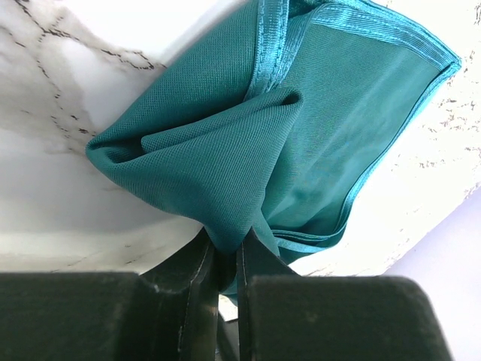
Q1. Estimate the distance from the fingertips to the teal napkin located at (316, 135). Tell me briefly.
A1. The gap is 0.067 meters.

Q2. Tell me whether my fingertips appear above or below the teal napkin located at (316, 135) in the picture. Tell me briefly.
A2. The fingertips appear below the teal napkin located at (316, 135) in the picture.

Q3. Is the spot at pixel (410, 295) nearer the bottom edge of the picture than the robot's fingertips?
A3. Yes.

